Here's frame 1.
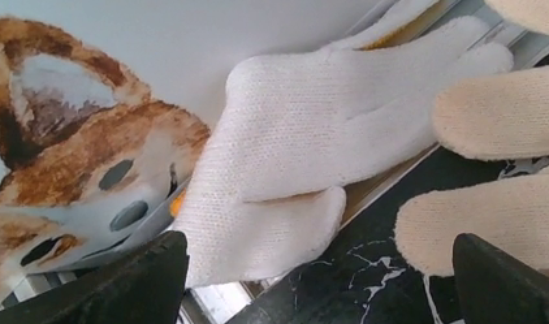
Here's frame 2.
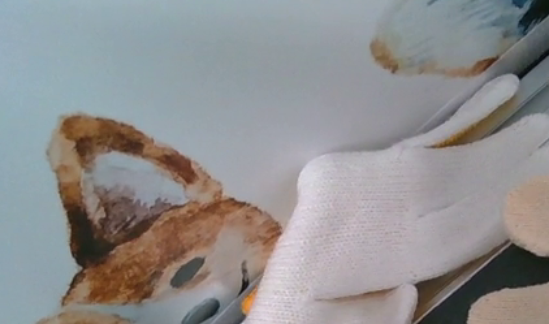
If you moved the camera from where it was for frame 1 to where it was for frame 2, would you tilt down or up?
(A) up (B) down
(A) up
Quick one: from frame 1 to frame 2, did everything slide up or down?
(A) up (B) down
(B) down
